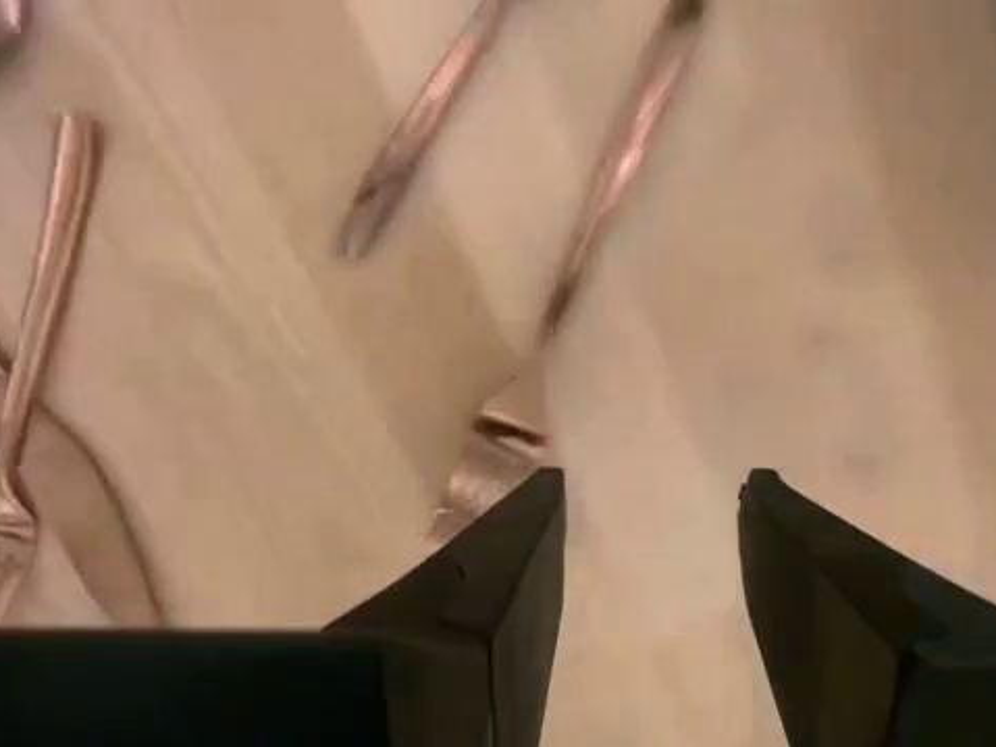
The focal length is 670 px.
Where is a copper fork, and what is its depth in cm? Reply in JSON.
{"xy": [1, 517], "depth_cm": 21.9}
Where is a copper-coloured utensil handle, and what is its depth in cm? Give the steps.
Location: (75, 136)
Edges: (12, 472), (82, 117)
Span in pixels = sqrt((82 - 12)^2 + (472 - 117)^2) = 362 px
Real span ≈ 11.6 cm
Distance = focal length * real span / span in pixels = 670 * 11.6 / 362 = 21.5 cm
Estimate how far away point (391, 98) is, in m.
0.210
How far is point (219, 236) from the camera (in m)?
0.212
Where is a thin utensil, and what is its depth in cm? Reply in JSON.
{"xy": [506, 454], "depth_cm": 23.5}
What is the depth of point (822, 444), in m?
0.248
